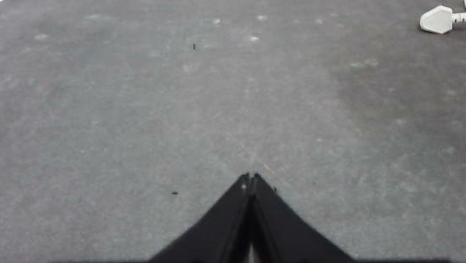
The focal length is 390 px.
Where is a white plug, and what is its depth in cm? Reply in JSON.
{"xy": [437, 20], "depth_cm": 47.6}
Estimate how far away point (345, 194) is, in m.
0.27
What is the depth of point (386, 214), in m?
0.26
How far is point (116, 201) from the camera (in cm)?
27.6
